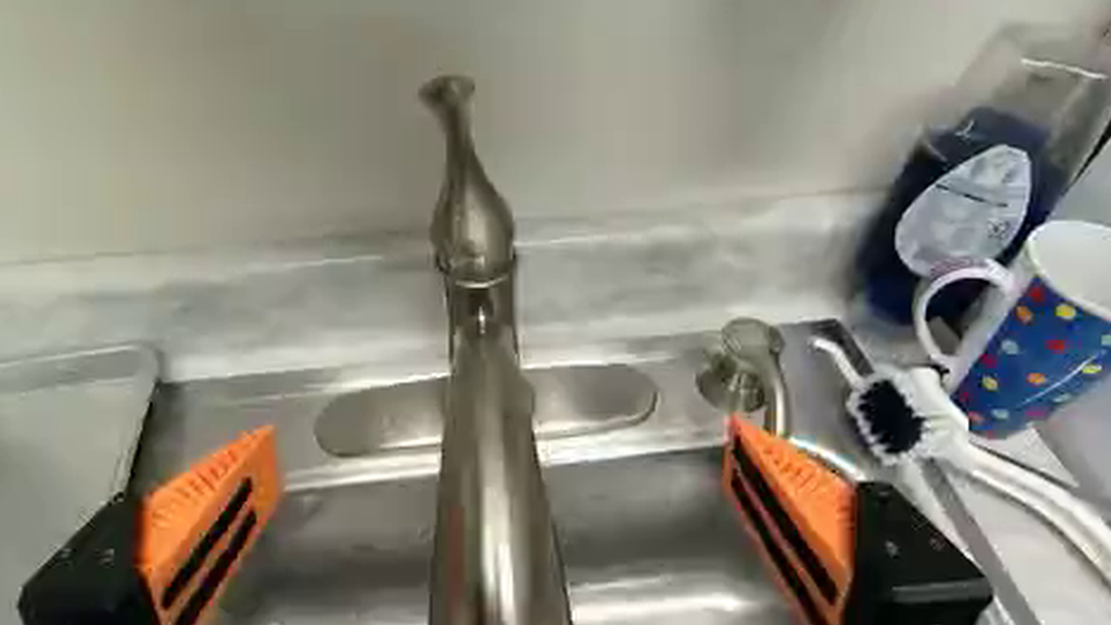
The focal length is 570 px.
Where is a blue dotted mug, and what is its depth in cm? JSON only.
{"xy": [1088, 295], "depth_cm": 32.0}
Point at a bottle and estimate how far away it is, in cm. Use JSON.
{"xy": [983, 177], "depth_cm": 35.0}
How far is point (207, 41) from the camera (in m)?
0.312
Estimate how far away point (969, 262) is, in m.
0.355
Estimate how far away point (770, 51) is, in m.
0.358
